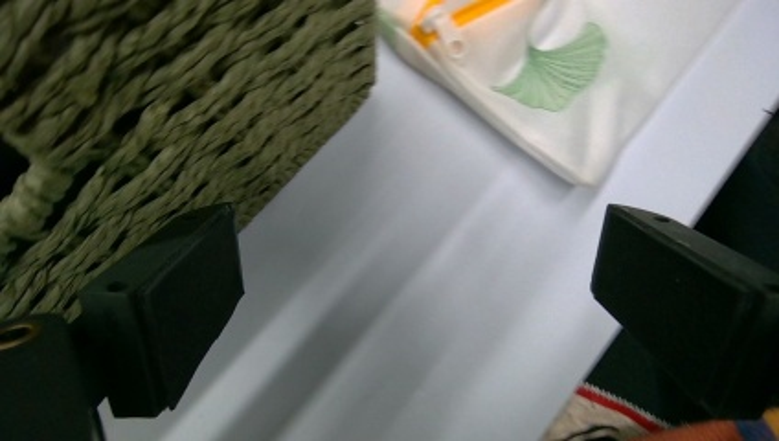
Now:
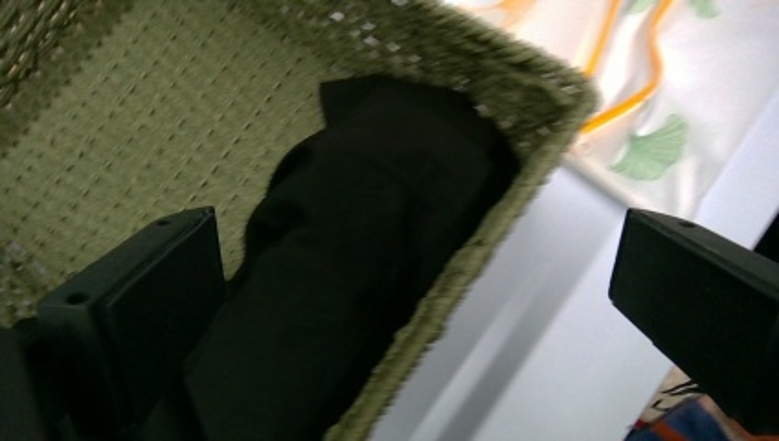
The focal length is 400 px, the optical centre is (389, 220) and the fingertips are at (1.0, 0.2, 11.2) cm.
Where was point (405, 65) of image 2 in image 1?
out of view
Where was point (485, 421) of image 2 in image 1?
out of view
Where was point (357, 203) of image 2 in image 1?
out of view
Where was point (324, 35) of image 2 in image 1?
out of view
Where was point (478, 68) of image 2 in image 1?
out of view
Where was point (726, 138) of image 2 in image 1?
[665, 69]
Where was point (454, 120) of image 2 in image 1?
out of view
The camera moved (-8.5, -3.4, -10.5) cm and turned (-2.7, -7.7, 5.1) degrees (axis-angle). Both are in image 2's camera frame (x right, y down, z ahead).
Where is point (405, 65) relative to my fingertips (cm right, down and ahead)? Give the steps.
Same point in image 1: out of view, so can't triangulate
Estimated depth ≈ 25.0 cm
Right of the camera = (x - centre x) * depth / focal length = (405 - 389) * 25.0 / 400 = 1.0 cm
Down from the camera = (y - centre y) * depth / focal length = (65 - 220) * 25.0 / 400 = -9.7 cm
From the fingertips = (right, down, depth) - fingertips = (1.0, -9.7, 25.0) - (1.0, 0.2, 11.2) = (0.0, -9.9, 13.8) cm
If I closed now, would that point be between the fingertips? no
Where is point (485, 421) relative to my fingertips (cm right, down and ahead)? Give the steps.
Same point in image 1: out of view, so can't triangulate
Estimated depth ≈ 24.1 cm
Right of the camera = (x - centre x) * depth / focal length = (485 - 389) * 24.1 / 400 = 5.8 cm
Down from the camera = (y - centre y) * depth / focal length = (421 - 220) * 24.1 / 400 = 12.1 cm
From the fingertips = (right, down, depth) - fingertips = (5.8, 12.1, 24.1) - (1.0, 0.2, 11.2) = (4.8, 11.9, 12.9) cm
If I closed now, would that point be between the fingertips? no
